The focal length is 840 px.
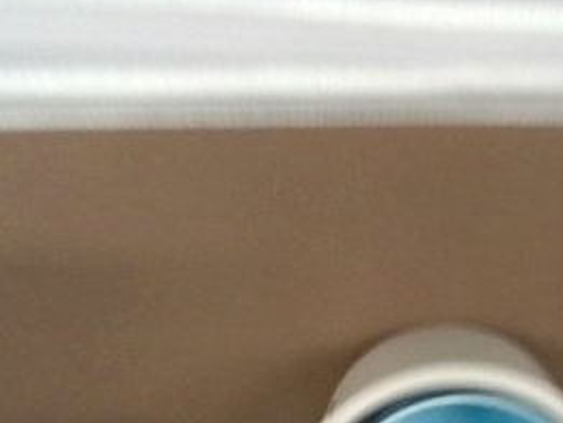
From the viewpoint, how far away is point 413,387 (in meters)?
0.20

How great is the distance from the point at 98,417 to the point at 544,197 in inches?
6.70

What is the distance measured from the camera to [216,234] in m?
0.29

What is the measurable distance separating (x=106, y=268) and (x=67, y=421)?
0.06 m

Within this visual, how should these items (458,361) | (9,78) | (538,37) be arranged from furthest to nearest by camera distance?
(9,78) > (538,37) > (458,361)

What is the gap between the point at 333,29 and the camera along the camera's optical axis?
27.3cm

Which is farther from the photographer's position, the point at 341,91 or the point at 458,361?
the point at 341,91

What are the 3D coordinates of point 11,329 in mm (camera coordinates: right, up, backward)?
(-89, -40, -301)

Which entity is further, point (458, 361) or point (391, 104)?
point (391, 104)

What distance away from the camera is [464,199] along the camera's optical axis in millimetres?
276

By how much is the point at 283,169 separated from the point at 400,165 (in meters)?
0.04

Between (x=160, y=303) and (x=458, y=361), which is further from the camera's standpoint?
(x=160, y=303)

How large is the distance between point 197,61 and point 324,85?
0.04 m

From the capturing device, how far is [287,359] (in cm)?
28.8

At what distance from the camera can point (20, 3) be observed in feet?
0.94

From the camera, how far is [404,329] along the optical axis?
0.28 metres

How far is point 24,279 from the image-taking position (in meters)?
0.30

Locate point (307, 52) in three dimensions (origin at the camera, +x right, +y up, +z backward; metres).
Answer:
(0.009, 0.051, -0.276)

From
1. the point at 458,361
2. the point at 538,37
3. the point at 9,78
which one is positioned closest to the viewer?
the point at 458,361

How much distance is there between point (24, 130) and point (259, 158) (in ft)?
0.25

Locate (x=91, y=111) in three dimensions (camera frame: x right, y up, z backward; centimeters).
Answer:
(-6.0, 3.2, -28.9)

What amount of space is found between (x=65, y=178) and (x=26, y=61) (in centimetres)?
3.9

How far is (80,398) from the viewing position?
30.0cm
